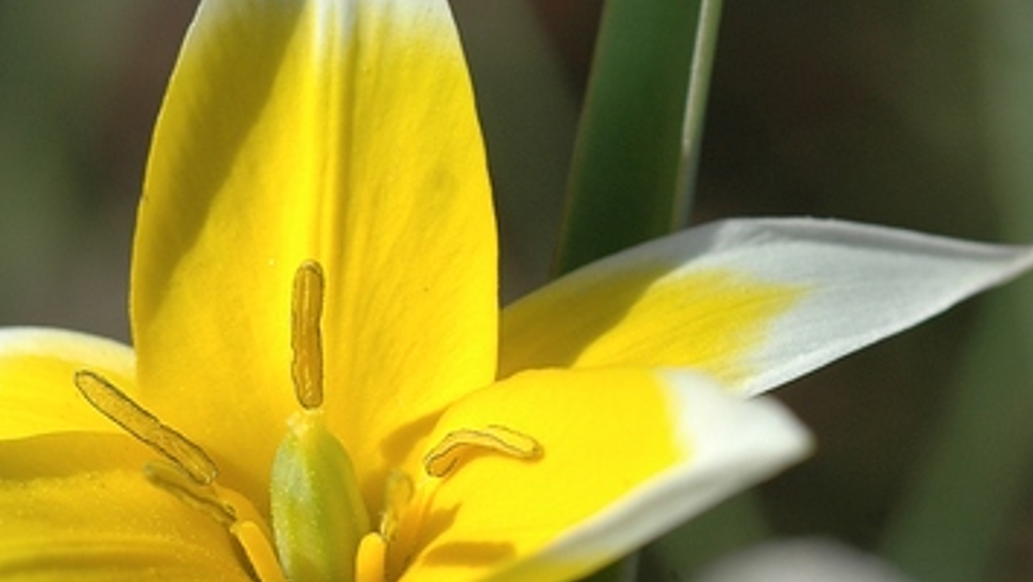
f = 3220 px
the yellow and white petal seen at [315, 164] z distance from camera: 4.6 inches
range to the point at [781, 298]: 4.3 inches
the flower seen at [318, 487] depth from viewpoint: 4.4 inches
